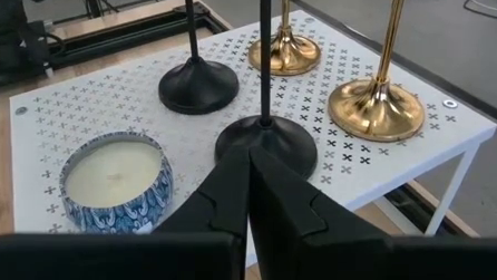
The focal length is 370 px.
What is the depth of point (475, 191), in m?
1.342
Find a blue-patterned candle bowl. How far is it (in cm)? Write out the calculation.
Location: (122, 219)
Endpoints: (60, 185), (172, 179)
Span in the image = √((172 - 60)² + (185 - 179)²) = 112 px
Physical span ≈ 6.0 cm
Depth = focal length × physical span / span in the image = 370 × 6.0 / 112 = 19.8 cm
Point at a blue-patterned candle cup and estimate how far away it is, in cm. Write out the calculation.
Location: (107, 175)
Endpoints: (60, 182), (172, 182)
Span in the image = 172 - 60 = 112 px
Physical span ≈ 6.0 cm
Depth = focal length × physical span / span in the image = 370 × 6.0 / 112 = 19.8 cm
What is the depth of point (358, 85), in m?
0.278
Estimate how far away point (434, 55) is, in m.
2.033
